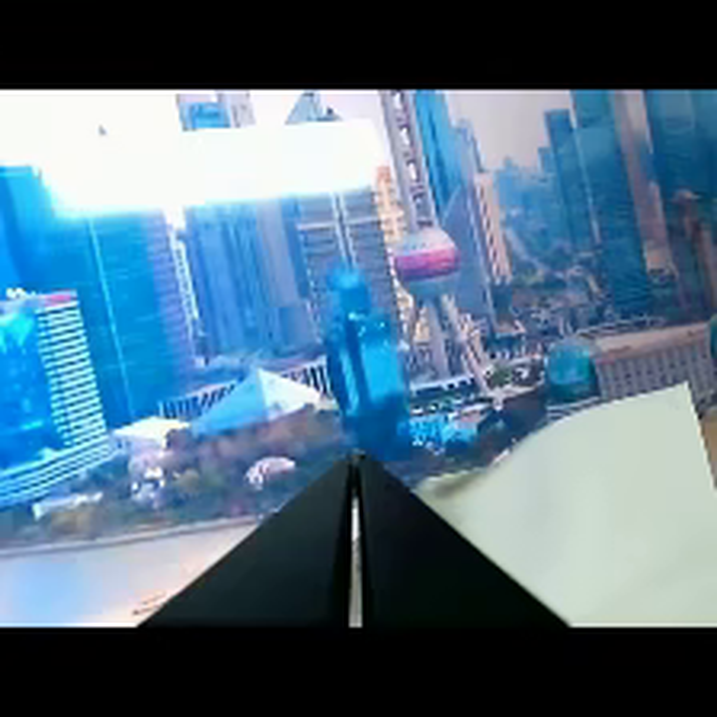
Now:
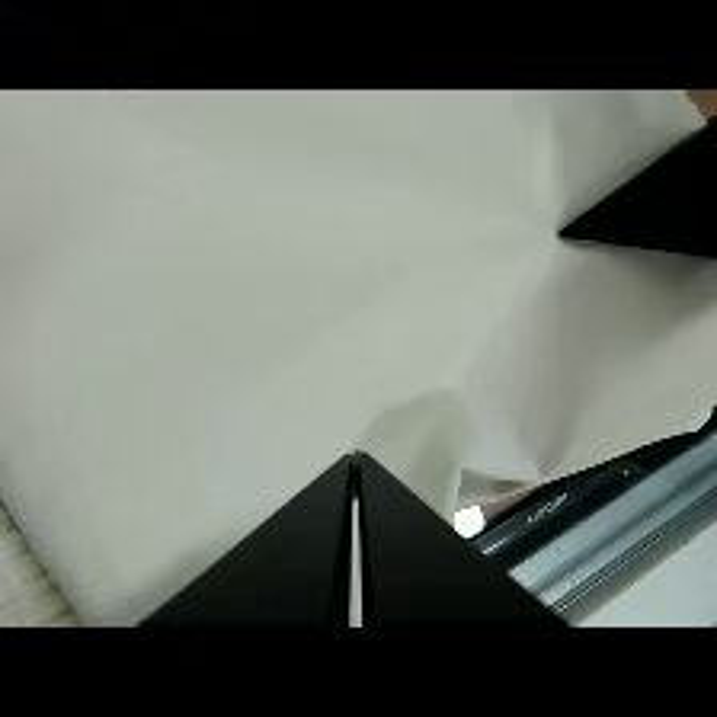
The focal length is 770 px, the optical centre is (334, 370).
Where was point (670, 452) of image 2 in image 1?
out of view
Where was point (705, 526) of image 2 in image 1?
out of view
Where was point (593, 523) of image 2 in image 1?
out of view
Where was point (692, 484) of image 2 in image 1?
out of view
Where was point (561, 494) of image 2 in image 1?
out of view
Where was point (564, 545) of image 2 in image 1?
out of view
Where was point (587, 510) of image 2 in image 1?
out of view
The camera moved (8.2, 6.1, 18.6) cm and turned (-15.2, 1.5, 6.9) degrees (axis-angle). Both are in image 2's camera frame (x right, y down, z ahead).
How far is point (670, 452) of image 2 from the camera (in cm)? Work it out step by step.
In image 1: out of view, so can't triangulate
Depth by eye ≈ 43.5 cm
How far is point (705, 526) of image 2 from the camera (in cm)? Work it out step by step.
In image 1: out of view, so can't triangulate
Depth by eye ≈ 44.9 cm
